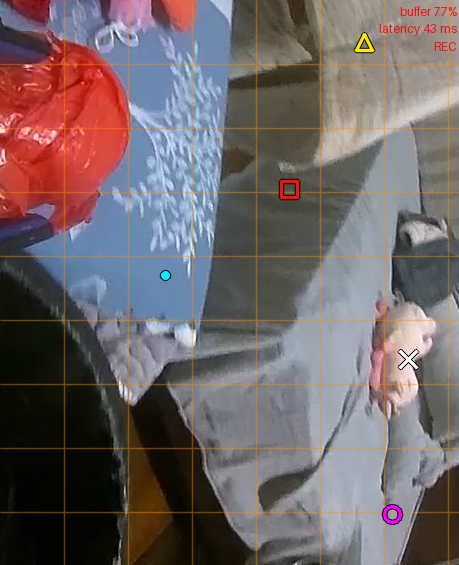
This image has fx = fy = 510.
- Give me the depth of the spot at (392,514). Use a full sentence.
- The spot at (392,514) sits 168 cm from the camera.
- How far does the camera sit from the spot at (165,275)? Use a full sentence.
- Measured from the camera, the spot at (165,275) is 41 cm away.
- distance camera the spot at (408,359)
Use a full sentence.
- From where the picture was taken, the spot at (408,359) is about 122 cm away.
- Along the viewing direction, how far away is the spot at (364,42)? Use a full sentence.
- The range from the camera to the spot at (364,42) is 69 cm.
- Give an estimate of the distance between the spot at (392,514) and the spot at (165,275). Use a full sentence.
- Measured point to point, the spot at (392,514) and the spot at (165,275) are 169 cm apart.
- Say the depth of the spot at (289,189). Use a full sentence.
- The distance from the camera to the spot at (289,189) is 146 cm.
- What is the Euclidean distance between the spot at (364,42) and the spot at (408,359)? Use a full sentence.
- The vector from the spot at (364,42) to the spot at (408,359) has a length of 81 cm.
